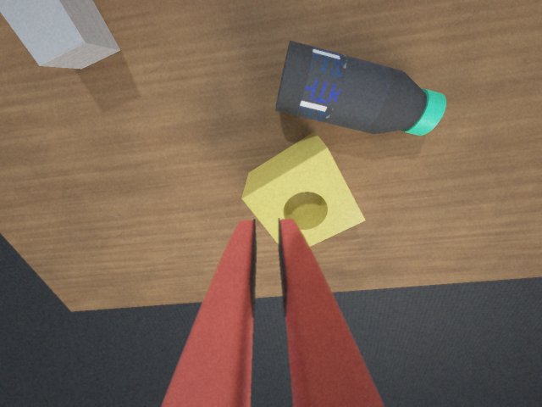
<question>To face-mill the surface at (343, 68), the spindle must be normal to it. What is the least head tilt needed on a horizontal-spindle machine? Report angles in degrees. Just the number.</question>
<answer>53</answer>
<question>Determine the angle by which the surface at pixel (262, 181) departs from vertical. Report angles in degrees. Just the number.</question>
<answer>1</answer>
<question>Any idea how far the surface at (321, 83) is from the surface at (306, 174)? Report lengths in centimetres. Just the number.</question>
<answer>5.7</answer>
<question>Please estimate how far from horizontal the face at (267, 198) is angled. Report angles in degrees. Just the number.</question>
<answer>0</answer>
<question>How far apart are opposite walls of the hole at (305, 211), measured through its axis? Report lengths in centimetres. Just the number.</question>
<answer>3.4</answer>
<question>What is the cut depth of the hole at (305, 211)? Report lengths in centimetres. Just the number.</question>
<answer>2.1</answer>
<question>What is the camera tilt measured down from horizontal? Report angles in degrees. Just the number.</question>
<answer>61</answer>
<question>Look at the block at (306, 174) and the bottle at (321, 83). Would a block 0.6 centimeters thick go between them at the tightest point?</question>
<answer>Yes.</answer>
